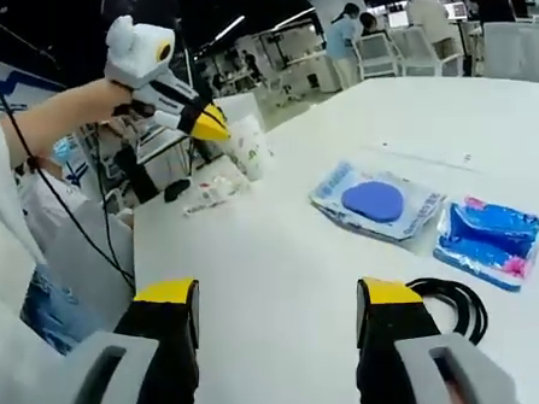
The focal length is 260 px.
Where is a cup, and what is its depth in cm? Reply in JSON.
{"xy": [247, 150], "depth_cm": 32.8}
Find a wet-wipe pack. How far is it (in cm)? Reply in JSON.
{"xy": [378, 204], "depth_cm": 35.7}
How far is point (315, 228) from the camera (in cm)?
38.5
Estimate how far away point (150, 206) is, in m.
0.736
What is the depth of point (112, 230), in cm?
55.3
